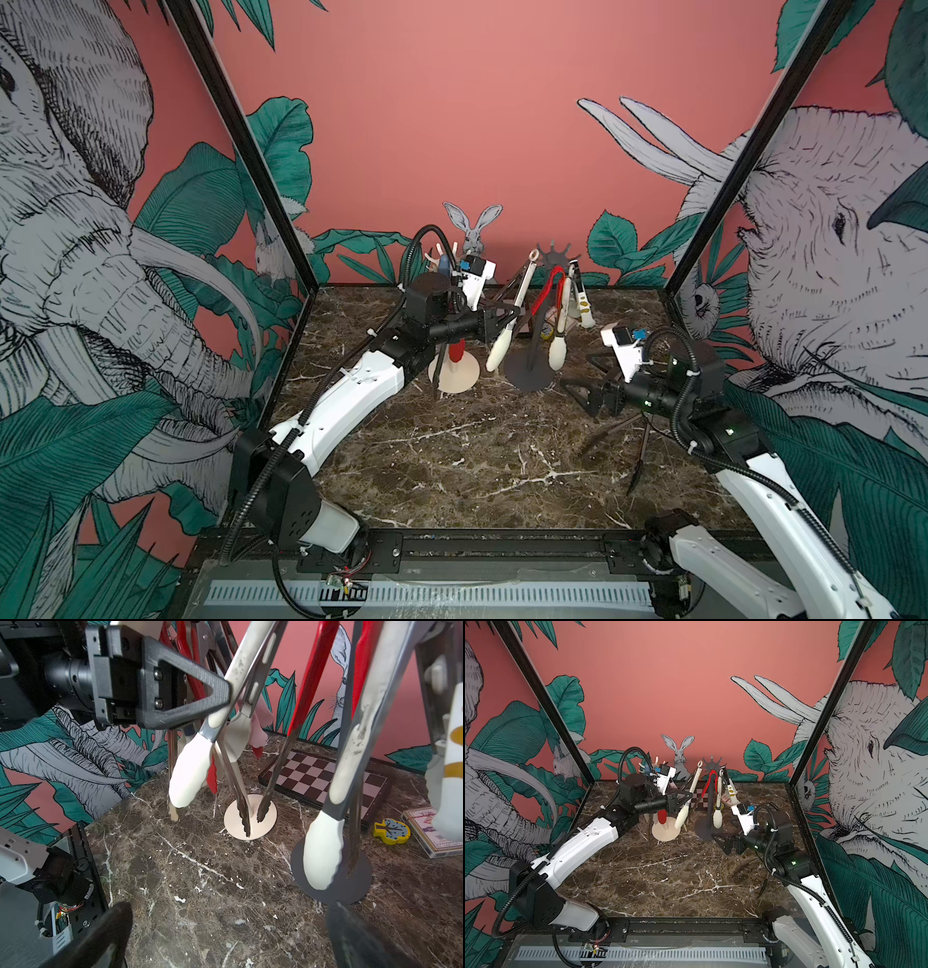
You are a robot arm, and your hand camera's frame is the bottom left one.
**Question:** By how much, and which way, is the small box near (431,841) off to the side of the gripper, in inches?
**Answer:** right 14.3

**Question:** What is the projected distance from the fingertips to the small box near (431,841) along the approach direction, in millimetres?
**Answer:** 218

